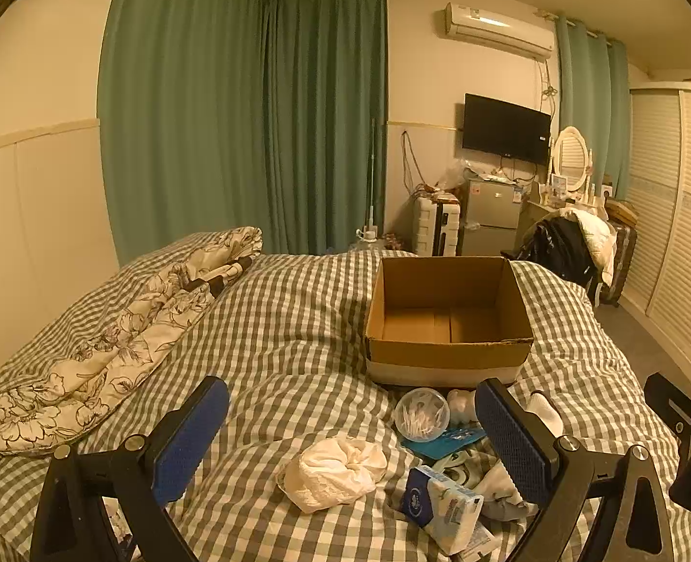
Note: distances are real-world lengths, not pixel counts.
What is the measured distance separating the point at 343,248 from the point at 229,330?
6.487 ft

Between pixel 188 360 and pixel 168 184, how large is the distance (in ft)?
3.24

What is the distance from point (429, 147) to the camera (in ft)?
6.55

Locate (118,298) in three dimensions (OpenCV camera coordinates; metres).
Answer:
(-0.449, 0.029, 0.467)

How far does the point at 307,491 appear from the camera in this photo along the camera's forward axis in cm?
16.8

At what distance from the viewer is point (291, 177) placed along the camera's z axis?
224.6cm

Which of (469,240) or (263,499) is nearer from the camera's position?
(263,499)

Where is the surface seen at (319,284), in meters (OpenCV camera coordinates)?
(-0.048, 0.007, 0.545)

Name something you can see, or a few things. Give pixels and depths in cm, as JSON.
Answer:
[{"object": "white scrunched cloth", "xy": [336, 472], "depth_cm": 18.5}, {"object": "tissue pack", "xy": [443, 506], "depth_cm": 16.0}, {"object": "teal flat packet", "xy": [443, 443], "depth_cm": 28.7}, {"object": "fridge", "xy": [492, 217], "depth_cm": 179.0}]

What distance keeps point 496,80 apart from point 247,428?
2.53m

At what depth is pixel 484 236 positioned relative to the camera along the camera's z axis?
1.84 metres

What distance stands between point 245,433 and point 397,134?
2193 millimetres

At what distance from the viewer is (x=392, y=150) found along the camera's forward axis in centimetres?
206.8

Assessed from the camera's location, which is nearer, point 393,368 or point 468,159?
point 393,368

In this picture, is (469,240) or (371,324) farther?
(469,240)

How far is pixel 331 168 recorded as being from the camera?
86.38 inches

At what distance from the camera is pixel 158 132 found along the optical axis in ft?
3.11

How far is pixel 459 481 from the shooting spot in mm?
223
